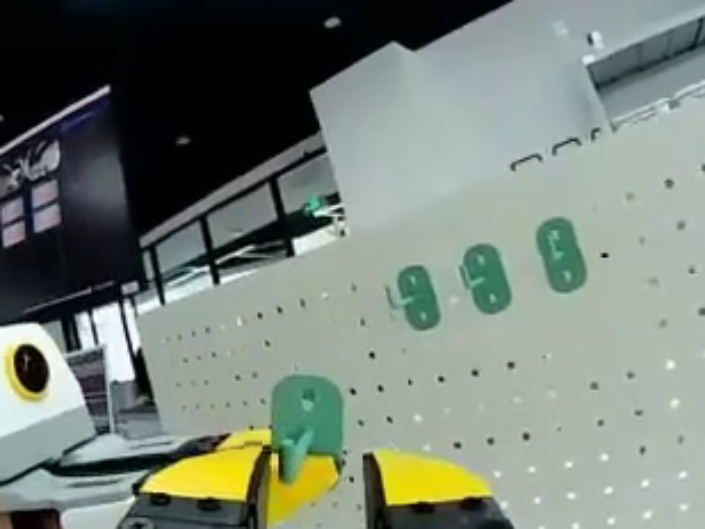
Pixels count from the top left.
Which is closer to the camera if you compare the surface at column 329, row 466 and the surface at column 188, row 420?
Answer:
surface at column 329, row 466
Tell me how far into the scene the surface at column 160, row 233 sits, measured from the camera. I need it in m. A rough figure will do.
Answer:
5.01
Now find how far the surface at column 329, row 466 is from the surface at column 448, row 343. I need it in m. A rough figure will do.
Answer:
0.19
